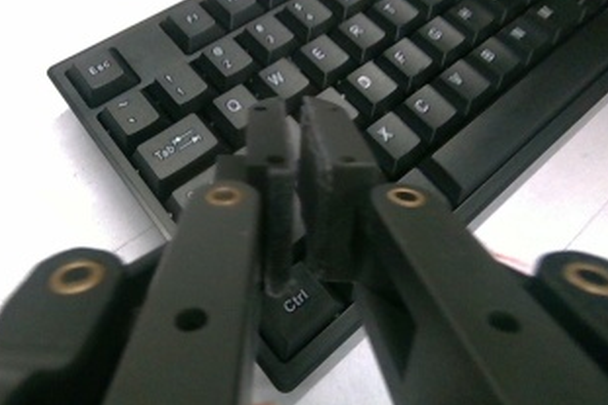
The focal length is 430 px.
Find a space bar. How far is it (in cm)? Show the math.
Pixel: (462, 165)
Edges: (517, 82), (551, 121)
Apparent span = √((551 − 517)² + (121 − 82)²) = 52 px
True span ≈ 1.7 cm
Depth = focal length × true span ÷ apparent span = 430 × 1.7 ÷ 52 = 14.1 cm
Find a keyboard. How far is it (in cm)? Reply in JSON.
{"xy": [464, 40], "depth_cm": 15.6}
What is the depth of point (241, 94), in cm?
13.9
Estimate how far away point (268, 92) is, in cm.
14.2
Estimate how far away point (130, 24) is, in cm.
17.8
